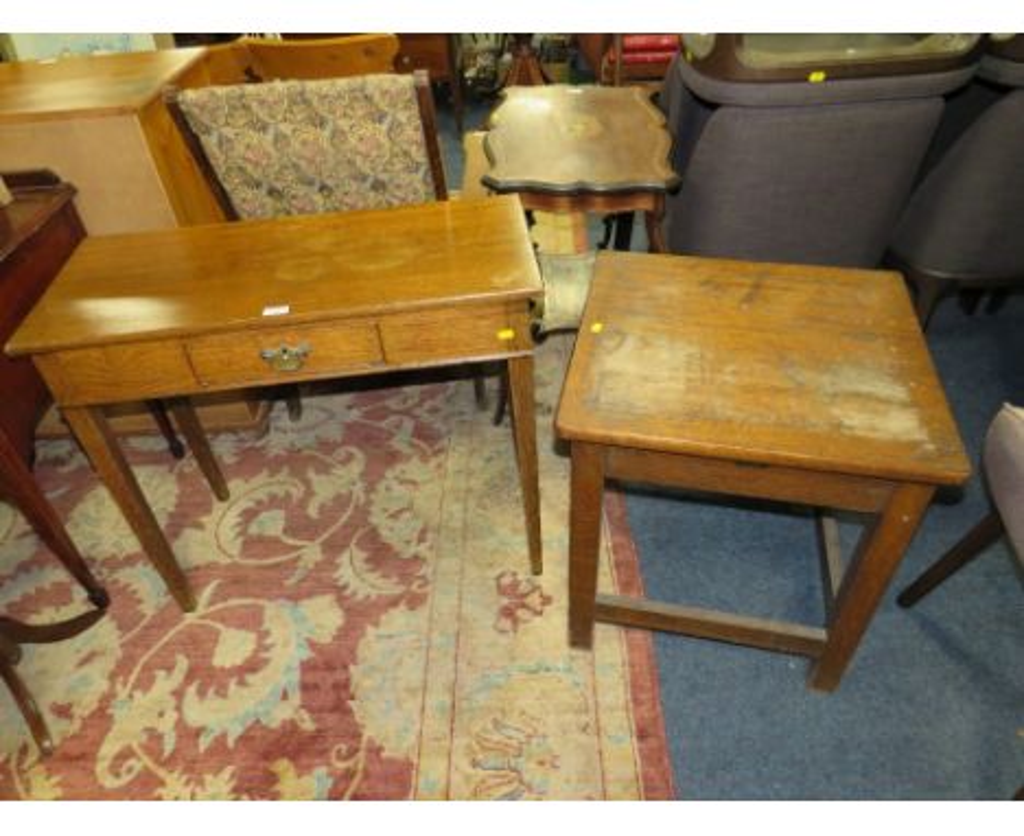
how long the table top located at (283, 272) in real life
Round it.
0.8 m or so.
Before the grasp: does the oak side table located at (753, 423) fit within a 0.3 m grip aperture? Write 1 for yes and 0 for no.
0
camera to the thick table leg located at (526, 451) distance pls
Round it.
1.5 m.
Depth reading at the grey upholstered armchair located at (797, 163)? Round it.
It's about 1.7 m away.
